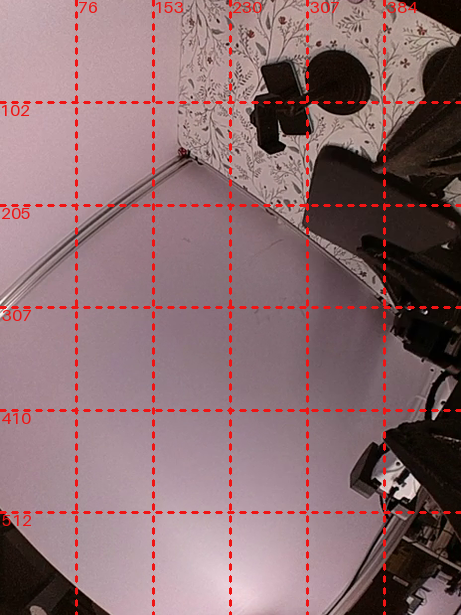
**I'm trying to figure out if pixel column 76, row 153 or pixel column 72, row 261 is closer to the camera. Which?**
pixel column 76, row 153

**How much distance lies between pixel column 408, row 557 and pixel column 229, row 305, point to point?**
around 855 millimetres

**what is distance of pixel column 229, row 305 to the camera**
around 765 millimetres

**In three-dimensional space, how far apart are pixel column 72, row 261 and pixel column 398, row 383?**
around 843 millimetres

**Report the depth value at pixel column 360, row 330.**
around 783 millimetres

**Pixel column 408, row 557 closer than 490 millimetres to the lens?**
no

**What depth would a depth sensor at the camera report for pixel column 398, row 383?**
around 743 millimetres

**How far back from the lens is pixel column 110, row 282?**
around 749 millimetres

